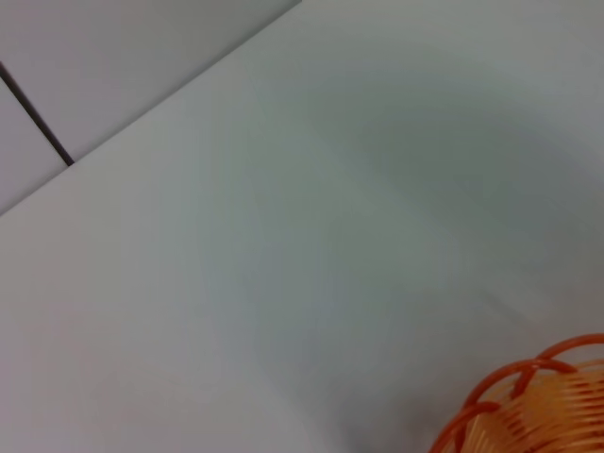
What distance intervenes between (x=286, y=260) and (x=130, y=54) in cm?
12.1

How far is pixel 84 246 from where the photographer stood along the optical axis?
10.57 inches

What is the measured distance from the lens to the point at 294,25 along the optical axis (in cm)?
32.0

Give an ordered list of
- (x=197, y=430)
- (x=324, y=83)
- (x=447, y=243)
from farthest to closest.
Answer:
(x=324, y=83), (x=447, y=243), (x=197, y=430)

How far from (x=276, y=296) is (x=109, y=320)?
7.3 cm

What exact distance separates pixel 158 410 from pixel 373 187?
0.439ft

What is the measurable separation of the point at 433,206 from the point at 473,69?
0.272ft

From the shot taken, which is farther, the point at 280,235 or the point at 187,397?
the point at 280,235

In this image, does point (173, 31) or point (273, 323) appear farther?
point (173, 31)

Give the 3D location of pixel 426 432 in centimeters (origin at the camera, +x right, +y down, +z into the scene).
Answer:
(4.8, 7.5, 21.5)

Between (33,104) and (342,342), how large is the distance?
16.7 cm

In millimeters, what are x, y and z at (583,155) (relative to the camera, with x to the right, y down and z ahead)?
(130, -34, 263)

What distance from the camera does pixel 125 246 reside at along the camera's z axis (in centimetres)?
26.6

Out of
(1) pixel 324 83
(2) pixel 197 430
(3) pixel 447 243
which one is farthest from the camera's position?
(1) pixel 324 83

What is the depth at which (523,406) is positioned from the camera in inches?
7.48

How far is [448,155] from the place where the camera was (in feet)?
0.887

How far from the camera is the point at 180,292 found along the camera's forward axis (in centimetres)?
25.2

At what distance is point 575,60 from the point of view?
288 mm

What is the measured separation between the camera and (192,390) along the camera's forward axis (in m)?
0.231

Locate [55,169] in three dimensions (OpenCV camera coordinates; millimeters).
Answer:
(-118, -30, 286)

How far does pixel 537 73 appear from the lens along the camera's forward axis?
28.7cm

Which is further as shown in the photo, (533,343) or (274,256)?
(274,256)

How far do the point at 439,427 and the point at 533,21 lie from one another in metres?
0.214
